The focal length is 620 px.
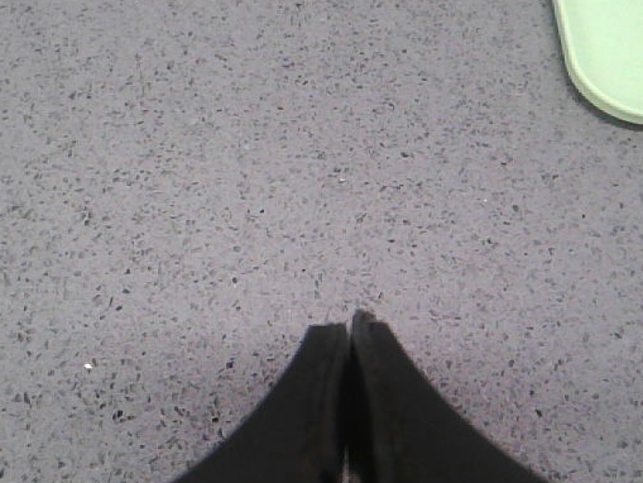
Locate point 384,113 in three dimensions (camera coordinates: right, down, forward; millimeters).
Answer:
(29, -59, 282)

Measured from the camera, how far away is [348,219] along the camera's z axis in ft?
0.84

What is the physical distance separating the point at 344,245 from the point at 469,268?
52 millimetres

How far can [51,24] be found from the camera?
29.7 cm

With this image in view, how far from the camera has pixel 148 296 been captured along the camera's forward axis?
24.0 cm

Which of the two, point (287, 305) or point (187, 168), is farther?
point (187, 168)

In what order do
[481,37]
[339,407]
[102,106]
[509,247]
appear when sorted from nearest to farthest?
[339,407], [509,247], [102,106], [481,37]

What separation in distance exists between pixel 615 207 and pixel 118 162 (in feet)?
0.70

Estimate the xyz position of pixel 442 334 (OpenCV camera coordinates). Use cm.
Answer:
(4.6, 3.6, 23.7)

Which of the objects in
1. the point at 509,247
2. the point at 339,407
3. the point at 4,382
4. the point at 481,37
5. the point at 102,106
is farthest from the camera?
the point at 481,37

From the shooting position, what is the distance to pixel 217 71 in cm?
28.8

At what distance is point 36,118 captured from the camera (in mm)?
274

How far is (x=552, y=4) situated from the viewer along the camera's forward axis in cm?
31.6

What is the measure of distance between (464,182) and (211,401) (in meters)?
0.14

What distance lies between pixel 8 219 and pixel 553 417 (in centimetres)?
22.2

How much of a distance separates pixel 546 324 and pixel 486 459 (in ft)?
0.60

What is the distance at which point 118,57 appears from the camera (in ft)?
0.95

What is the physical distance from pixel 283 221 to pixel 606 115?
0.16 m

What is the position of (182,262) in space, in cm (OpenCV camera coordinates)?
(-5.4, 0.8, 24.6)

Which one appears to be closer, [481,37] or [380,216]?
[380,216]

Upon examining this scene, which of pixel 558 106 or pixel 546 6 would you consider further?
pixel 546 6

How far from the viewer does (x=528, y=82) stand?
29.3 centimetres

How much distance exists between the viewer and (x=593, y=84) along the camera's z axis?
275 millimetres
